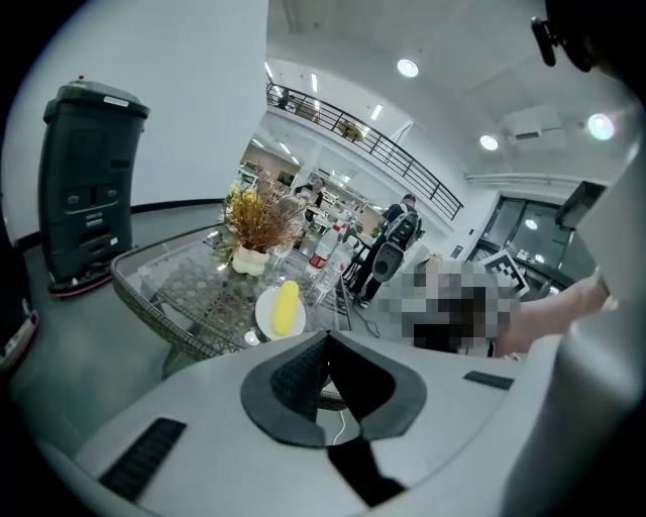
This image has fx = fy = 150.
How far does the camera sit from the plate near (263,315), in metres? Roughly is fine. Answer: That's 0.31 metres.
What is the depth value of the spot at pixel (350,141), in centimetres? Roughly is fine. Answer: About 415 centimetres.
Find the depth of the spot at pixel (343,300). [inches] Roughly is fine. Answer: It's 24 inches away.
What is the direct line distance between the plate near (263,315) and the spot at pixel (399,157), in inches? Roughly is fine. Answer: Somewhere around 230 inches.
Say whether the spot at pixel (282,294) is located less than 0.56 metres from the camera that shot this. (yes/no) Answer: yes
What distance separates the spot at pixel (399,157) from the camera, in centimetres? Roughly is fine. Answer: It's about 422 centimetres away.
